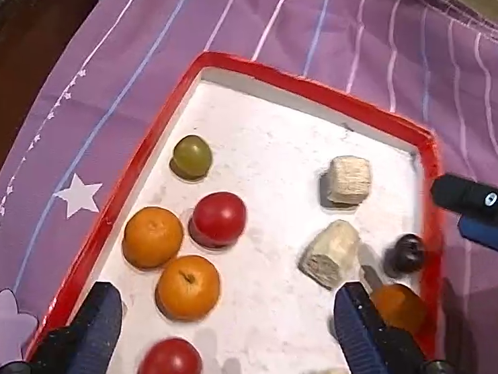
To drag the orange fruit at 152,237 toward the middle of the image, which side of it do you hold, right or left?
right
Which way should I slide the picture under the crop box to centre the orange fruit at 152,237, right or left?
right
